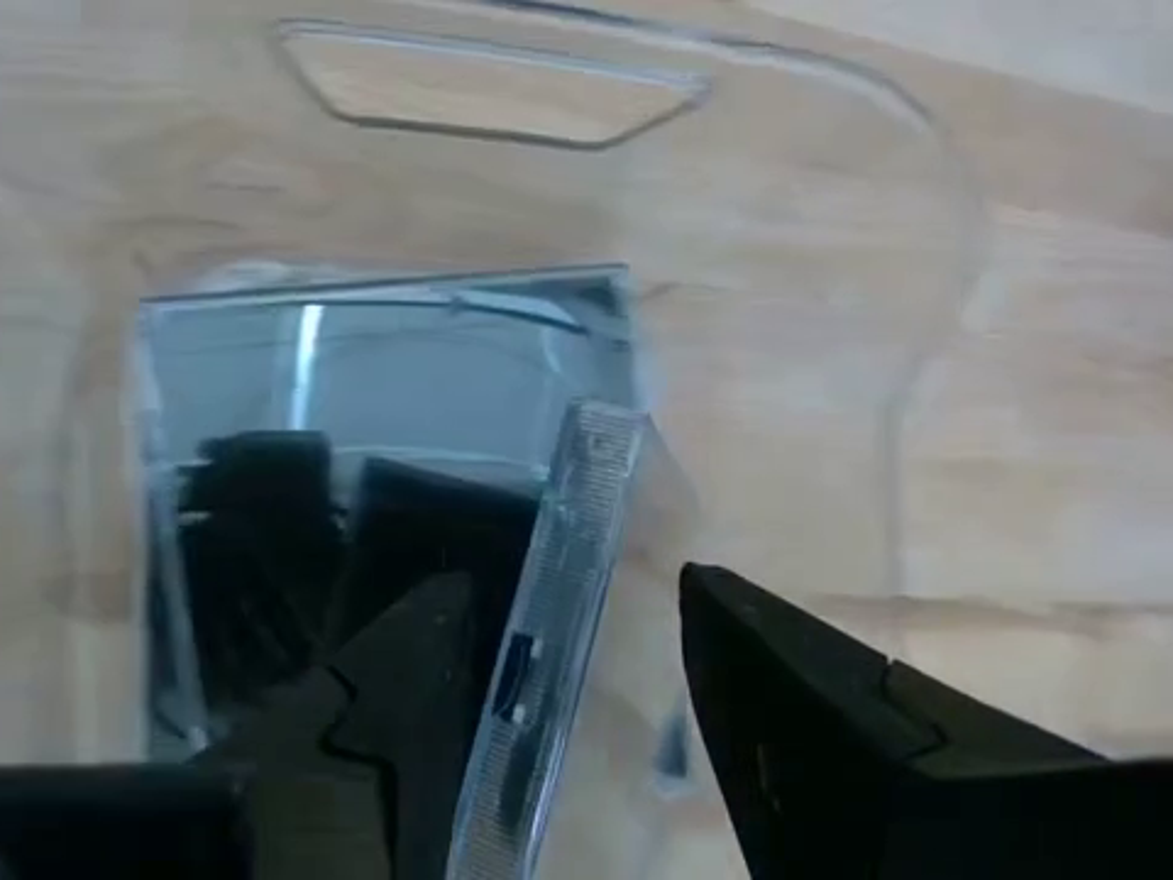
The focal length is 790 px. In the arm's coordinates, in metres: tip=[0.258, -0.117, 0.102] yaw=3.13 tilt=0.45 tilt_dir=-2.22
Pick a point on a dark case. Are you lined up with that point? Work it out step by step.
Dark case: pixel (551, 609)
Spot straight below the gripper: (435, 526)
Error right in the image ≈ 0.029 m
Error up in the image ≈ -0.022 m
Image right, in the arm's axes = (cos(yaw), sin(yaw)) = (cos(3.13), sin(3.13)) = (-1.000, 0.012)
Image up, in the arm's axes = (-sin(yaw), cos(yaw)) = (-0.012, -1.000)
Move = error right * image right + error up * image up = 0.029 * (-1.000, 0.012) + (-0.022) * (-0.012, -1.000) = (-0.029, 0.022) m
Goal = tip + move = (0.258, -0.117) + (-0.029, 0.022) = (0.229, -0.095) m
Length of the move = sqrt((-0.029)^2 + 0.022^2) = 0.036 m
Lined up (within 0.02 m)? 0.036 >= 0.02, so no
